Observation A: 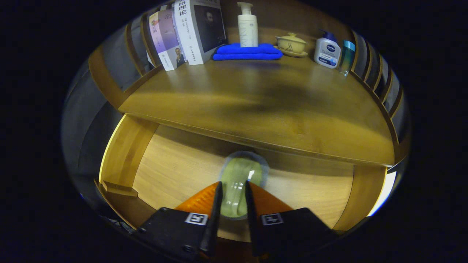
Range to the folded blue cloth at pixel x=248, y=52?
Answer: 17.1 cm
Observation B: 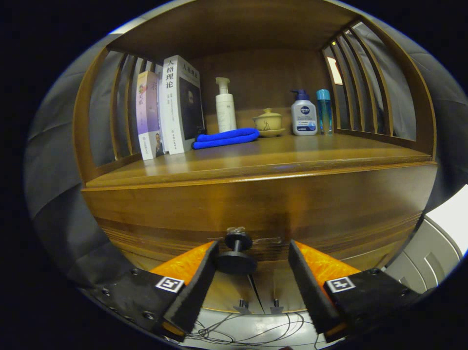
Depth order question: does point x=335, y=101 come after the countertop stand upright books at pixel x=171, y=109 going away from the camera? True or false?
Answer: true
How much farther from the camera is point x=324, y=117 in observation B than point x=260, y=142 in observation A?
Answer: 23.4 cm
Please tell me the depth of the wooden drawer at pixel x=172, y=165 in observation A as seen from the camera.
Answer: 21.3 cm
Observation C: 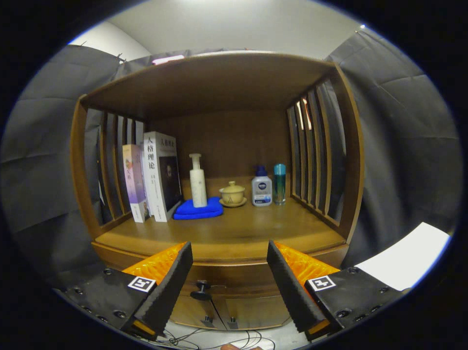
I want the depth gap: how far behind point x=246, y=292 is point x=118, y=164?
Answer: 15.0 cm
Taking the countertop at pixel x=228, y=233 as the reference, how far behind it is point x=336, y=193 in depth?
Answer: 65.9 cm
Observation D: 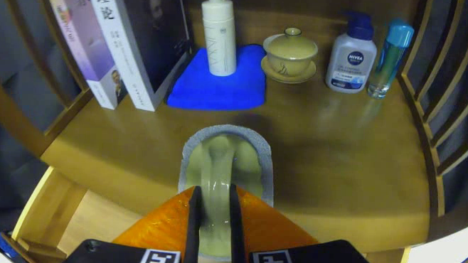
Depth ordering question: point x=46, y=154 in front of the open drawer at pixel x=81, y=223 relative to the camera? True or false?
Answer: true
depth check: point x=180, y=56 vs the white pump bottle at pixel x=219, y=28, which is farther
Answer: point x=180, y=56
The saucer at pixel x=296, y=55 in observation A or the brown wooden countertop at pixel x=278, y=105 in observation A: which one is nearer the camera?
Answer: the brown wooden countertop
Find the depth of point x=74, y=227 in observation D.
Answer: 30.7 cm
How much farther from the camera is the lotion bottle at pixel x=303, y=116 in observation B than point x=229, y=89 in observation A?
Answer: 19.8 cm
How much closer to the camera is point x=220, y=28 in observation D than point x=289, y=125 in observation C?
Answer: 25.1 cm
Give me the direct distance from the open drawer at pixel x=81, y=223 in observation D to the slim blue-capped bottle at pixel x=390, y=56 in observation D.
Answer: 57.1 cm
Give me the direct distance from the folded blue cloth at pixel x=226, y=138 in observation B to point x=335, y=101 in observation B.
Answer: 35.6 cm
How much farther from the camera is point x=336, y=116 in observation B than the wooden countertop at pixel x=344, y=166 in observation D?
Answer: 12.3 cm
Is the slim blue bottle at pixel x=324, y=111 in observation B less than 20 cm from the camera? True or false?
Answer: false
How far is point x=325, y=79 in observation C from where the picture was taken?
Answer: 24.6 cm
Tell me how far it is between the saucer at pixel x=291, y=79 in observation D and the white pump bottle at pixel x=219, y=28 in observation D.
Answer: 13.6 cm
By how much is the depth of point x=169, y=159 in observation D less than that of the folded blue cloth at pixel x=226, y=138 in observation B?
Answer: 4.7 cm
